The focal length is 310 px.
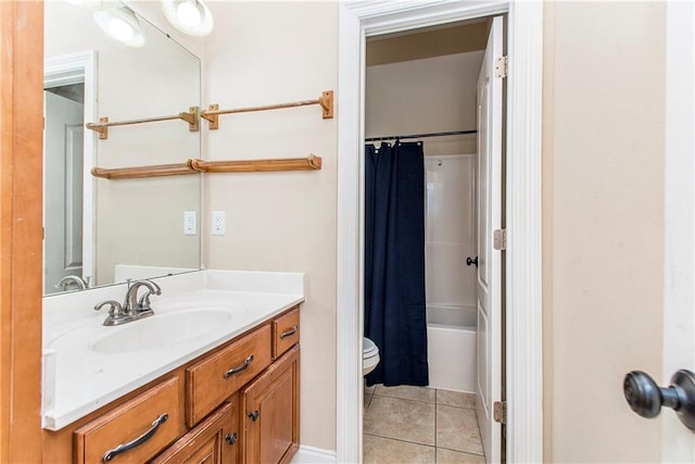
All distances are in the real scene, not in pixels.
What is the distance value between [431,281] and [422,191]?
91 centimetres

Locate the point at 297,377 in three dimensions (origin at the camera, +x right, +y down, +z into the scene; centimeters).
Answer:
(-23, 67, 142)

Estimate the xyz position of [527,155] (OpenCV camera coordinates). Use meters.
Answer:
(0.70, -0.30, 1.21)

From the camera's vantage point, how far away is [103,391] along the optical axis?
2.01ft

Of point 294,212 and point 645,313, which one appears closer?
point 645,313

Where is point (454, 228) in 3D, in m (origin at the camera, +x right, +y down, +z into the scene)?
(0.98, -0.03, 2.81)

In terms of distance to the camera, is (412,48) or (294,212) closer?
(294,212)

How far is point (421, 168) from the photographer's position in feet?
8.08

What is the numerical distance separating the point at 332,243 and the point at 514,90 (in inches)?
38.6

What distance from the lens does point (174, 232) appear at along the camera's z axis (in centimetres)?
152

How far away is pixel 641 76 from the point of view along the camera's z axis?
635 millimetres

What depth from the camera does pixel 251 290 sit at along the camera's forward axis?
59.9 inches

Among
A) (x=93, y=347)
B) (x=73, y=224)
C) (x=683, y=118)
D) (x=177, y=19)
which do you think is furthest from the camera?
(x=177, y=19)

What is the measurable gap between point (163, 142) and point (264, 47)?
68 centimetres

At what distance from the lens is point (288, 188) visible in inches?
58.5

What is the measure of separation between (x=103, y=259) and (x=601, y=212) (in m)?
1.65

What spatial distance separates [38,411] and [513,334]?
138 cm

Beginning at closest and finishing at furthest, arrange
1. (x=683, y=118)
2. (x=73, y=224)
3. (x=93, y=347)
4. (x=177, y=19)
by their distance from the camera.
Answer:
(x=683, y=118) → (x=93, y=347) → (x=73, y=224) → (x=177, y=19)

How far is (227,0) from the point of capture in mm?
1575

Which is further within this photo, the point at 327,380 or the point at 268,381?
the point at 327,380

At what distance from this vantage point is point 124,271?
127 cm

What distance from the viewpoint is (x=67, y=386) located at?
0.63 meters

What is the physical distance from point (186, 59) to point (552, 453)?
7.81 ft
